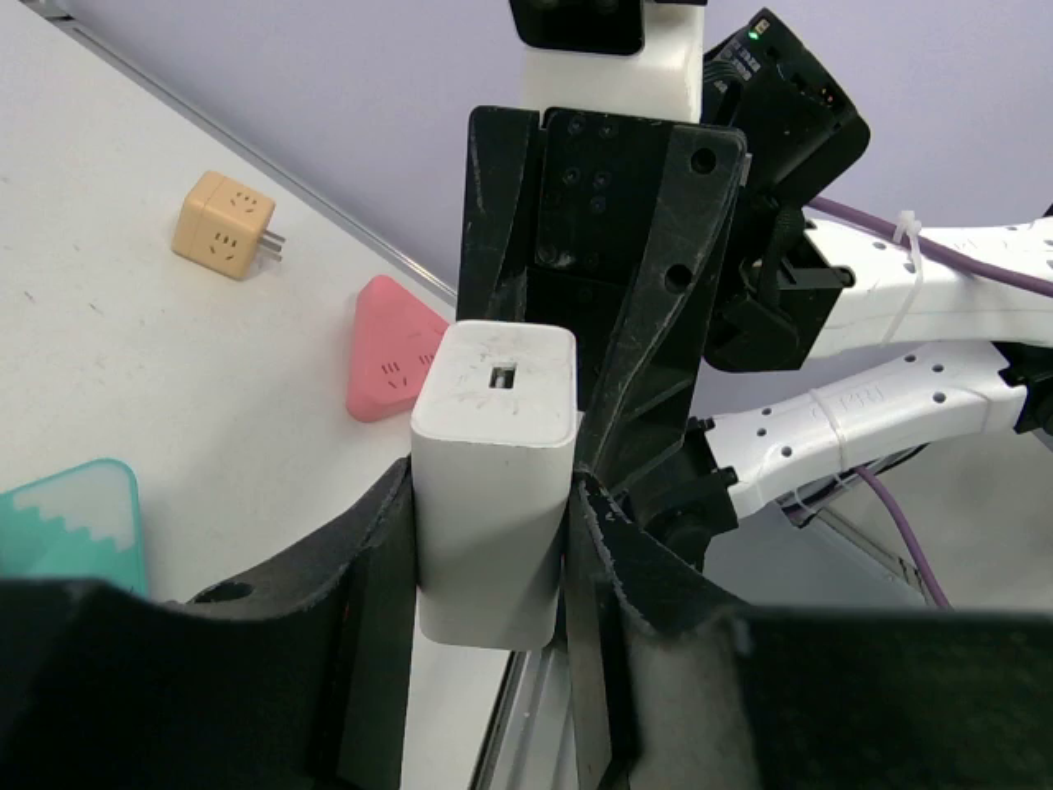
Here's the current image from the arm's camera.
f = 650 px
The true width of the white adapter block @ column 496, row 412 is 2.9 cm.
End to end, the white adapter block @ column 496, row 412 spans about 7.2 cm.
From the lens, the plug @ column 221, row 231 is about 50.0 cm away.
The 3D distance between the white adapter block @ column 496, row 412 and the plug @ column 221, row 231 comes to 46.2 cm.
